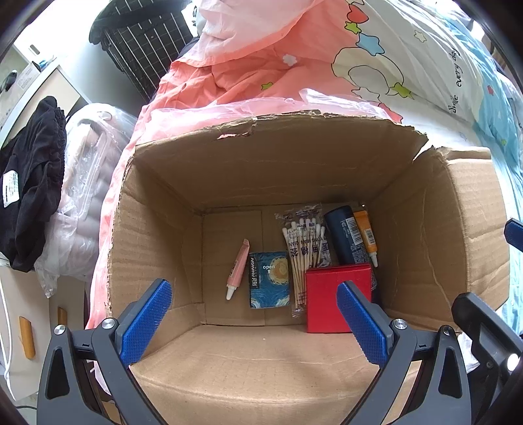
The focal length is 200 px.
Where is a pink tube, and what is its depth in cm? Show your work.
Location: (237, 267)
Edge pixels: (227, 300), (248, 240)
Size in pixels = √((248 - 227)² + (300 - 240)²) = 64 px
Physical size ≈ 7.6 cm
Distance from the camera = focal length · physical size / size in pixels = 200 · 7.6 / 64 = 23.8 cm
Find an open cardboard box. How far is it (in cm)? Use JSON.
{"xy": [157, 229], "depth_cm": 16.1}
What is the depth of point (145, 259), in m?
0.142
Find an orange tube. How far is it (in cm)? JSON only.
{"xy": [367, 236], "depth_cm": 22.5}
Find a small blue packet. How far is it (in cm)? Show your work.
Location: (268, 279)
Edge pixels: (249, 281), (288, 279)
Size in pixels = √((288 - 249)² + (281 - 279)²) = 39 px
Physical size ≈ 4.4 cm
Distance from the camera = focal length · physical size / size in pixels = 200 · 4.4 / 39 = 22.6 cm
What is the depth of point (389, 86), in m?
0.316
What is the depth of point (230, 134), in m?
0.126
